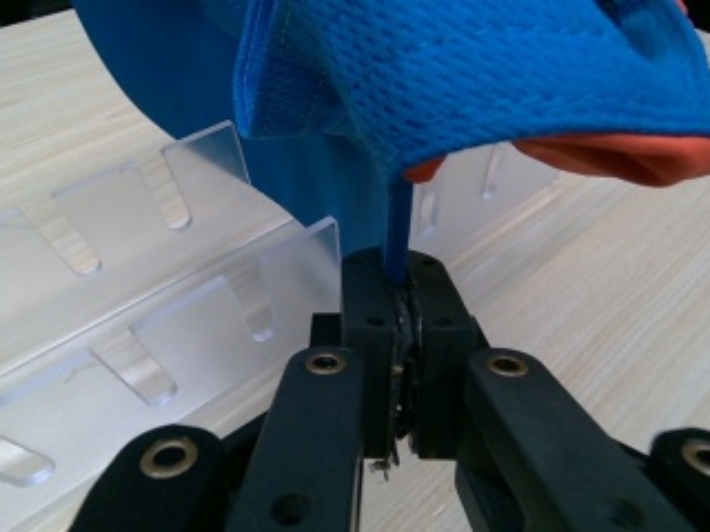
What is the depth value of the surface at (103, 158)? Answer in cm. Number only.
27.2

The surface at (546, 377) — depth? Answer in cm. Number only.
7.2

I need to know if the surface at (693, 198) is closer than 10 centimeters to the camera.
nope

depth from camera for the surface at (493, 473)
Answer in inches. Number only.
2.8

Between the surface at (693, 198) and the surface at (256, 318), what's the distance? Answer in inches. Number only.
9.7

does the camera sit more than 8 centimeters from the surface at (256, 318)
yep

